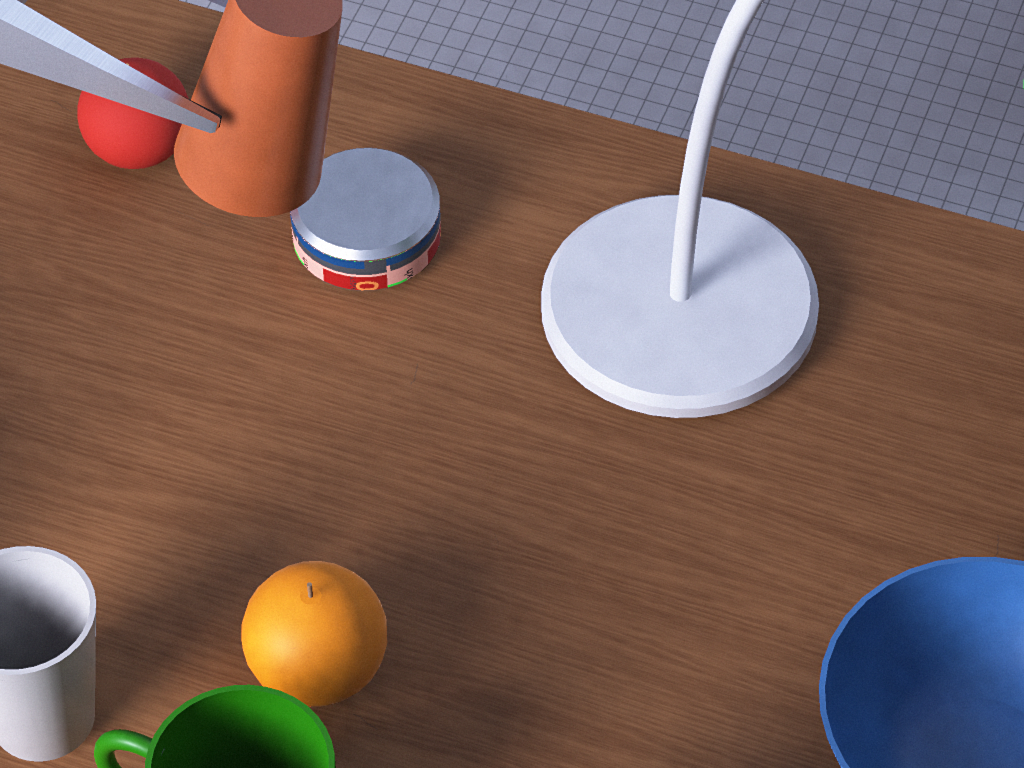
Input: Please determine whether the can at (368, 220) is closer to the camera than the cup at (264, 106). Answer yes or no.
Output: No
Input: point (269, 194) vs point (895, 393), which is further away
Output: Point (895, 393)
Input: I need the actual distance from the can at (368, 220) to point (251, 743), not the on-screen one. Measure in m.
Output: About 0.35 m
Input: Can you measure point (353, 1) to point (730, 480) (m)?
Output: About 1.38 m
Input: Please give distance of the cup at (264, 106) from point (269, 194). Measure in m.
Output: About 0.06 m
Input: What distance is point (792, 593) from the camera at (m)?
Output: About 1.69 m
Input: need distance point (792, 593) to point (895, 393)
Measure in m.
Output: About 0.15 m
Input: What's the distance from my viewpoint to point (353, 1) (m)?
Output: About 3.03 m
